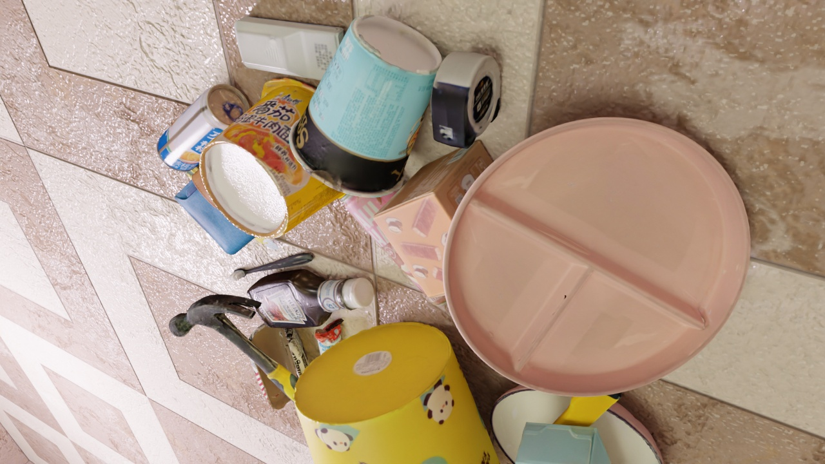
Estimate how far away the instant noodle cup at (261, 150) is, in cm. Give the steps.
Edge pixels: (315, 89), (209, 201)
Actual size across the view ≈ 15.4 cm
Size in the image = √((315 - 209)² + (201 - 89)²) = 154 px
Focal length ≈ 590 px
Distance = focal length × actual size / size in the image = 590 × 15.4 / 154 = 59.0 cm
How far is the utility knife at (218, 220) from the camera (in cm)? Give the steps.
Edge pixels: (186, 184), (241, 249)
Actual size across the view ≈ 10.9 cm
Size in the image = √((241 - 186)² + (249 - 184)²) = 85 px
Distance = focal length × actual size / size in the image = 590 × 10.9 / 85 = 75.7 cm
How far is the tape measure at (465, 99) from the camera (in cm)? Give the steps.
Edge pixels: (465, 52), (465, 148)
Actual size across the view ≈ 7.5 cm
Size in the image = 148 - 52 = 96 px
Distance = focal length × actual size / size in the image = 590 × 7.5 / 96 = 46.1 cm
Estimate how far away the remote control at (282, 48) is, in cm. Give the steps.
Edge pixels: (234, 25), (342, 37)
Actual size across the view ≈ 10.2 cm
Size in the image = √((342 - 234)² + (37 - 25)²) = 109 px
Distance = focal length × actual size / size in the image = 590 × 10.2 / 109 = 55.2 cm
